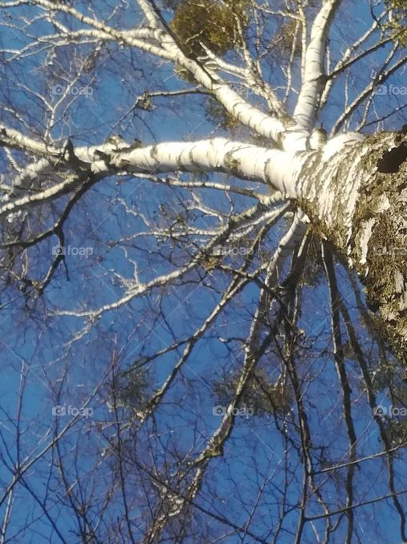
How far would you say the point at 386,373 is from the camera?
212 inches

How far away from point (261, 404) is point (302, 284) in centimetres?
154

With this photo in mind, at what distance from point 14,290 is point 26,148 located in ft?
4.32

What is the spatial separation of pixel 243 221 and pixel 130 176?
1101mm

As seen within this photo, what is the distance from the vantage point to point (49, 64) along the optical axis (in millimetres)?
7197

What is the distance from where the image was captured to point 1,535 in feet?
10.4

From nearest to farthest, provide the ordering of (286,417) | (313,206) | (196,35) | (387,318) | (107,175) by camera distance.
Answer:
(387,318) → (313,206) → (286,417) → (107,175) → (196,35)

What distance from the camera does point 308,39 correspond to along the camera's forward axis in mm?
6402

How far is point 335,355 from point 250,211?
1925mm

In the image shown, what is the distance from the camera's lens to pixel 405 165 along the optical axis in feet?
5.89

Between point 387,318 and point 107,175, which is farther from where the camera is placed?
point 107,175

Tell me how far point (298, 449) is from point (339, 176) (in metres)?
1.50

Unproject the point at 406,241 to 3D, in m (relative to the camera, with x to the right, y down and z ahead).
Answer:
(0.52, -0.08, 1.56)

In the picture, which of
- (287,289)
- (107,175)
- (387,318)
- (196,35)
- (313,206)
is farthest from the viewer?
(196,35)

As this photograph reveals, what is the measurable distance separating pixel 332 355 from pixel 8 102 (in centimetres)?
441

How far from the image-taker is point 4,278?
19.8 ft

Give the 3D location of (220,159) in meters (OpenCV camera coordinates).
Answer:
(0.11, -0.76, 4.10)

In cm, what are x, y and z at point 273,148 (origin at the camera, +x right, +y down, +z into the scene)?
(47, -83, 406)

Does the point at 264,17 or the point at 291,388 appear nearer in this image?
the point at 291,388

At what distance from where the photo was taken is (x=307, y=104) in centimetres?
450

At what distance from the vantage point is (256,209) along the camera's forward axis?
5.42 meters

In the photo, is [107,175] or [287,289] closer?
[287,289]

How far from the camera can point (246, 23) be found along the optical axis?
6180 mm
